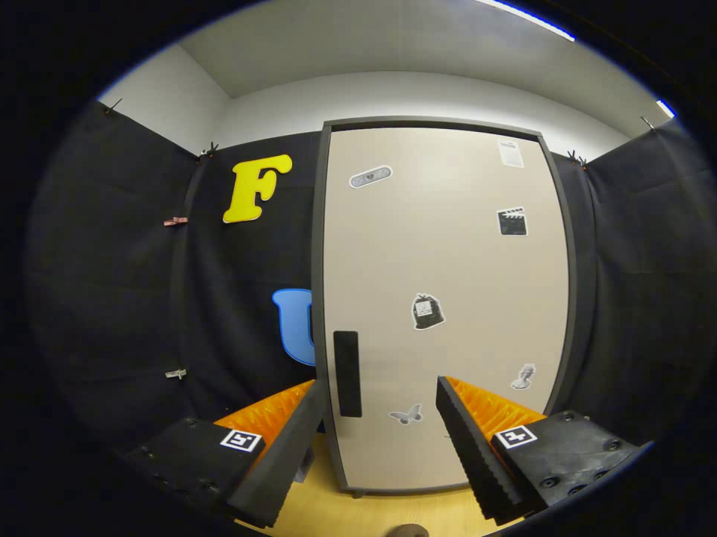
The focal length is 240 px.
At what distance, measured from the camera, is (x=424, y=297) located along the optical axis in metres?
0.289

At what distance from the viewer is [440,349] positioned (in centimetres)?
28.0

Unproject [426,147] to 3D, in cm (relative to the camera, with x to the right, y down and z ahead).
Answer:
(9.3, -20.2, 30.2)

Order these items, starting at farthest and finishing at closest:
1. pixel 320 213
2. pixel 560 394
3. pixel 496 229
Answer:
1. pixel 560 394
2. pixel 320 213
3. pixel 496 229

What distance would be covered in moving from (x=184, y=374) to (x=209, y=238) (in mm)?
634

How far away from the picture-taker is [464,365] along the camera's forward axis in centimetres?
27.2

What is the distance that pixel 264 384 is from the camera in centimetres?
74.5

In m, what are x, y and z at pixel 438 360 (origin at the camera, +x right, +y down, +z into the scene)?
(0.101, 0.135, 0.279)

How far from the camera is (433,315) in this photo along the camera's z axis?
0.285m

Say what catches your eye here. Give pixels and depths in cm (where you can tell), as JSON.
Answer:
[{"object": "tall beige shoe cabinet door", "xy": [449, 261], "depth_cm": 28.6}, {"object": "black vertical handle", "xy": [348, 373], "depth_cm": 30.2}, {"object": "light wooden floor", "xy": [360, 511]}]

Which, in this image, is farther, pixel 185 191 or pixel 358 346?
pixel 185 191

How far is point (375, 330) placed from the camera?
0.978 ft

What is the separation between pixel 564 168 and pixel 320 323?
1291mm

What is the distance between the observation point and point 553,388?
0.235m

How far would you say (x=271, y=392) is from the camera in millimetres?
740

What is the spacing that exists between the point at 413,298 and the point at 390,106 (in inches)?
42.71

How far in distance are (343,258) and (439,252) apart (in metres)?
0.122
